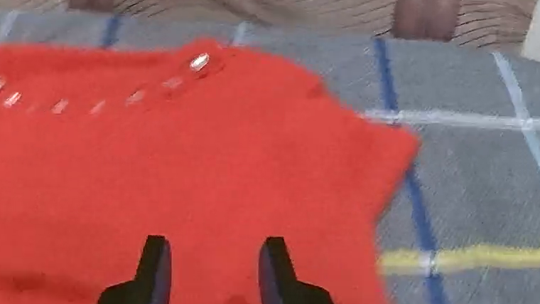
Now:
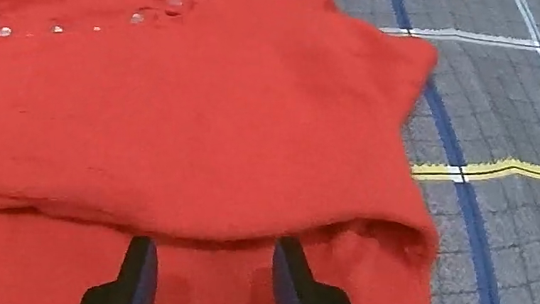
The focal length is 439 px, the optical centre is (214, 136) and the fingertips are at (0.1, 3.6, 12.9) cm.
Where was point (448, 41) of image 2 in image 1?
[432, 125]
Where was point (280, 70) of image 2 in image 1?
[266, 161]
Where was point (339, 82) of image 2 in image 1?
[322, 169]
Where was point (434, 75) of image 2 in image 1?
[414, 162]
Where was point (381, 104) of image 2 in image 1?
[360, 192]
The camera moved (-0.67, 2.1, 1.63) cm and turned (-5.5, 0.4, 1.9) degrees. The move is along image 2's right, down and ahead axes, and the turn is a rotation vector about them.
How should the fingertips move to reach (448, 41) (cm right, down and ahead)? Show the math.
In image 1: (432, 125)
Lens distortion: too large to triangulate
Depth ≈ 23.5 cm
Right of the camera ≈ 14.2 cm
Down from the camera ≈ -5.8 cm
From the fingertips = (right, down, depth) - fingertips = (14.2, -5.8, 23.5) - (0.1, 3.6, 12.9) = (14.1, -9.4, 10.6) cm
Between the fingers? no
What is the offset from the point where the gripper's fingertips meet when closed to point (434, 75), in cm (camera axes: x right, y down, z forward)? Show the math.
In image 1: (414, 162)
Lens distortion: too large to triangulate
Depth ≈ 21.5 cm
Right of the camera ≈ 11.9 cm
Down from the camera ≈ -3.3 cm
From the fingertips = (right, down, depth) - fingertips = (11.9, -3.3, 21.5) - (0.1, 3.6, 12.9) = (11.8, -6.9, 8.6) cm
Between the fingers? no
